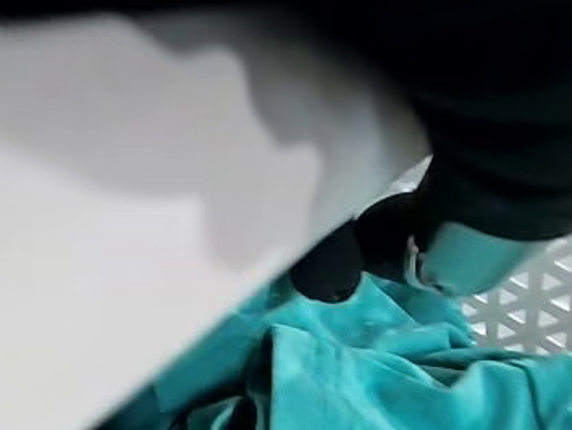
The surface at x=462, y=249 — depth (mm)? 94 mm.
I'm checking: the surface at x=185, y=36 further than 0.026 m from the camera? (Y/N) Y.
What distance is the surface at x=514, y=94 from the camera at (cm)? 6.5 cm.
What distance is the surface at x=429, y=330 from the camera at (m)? 0.180 m.
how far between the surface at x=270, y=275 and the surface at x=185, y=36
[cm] 3.3 cm.
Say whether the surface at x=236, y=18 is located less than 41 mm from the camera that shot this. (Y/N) N.
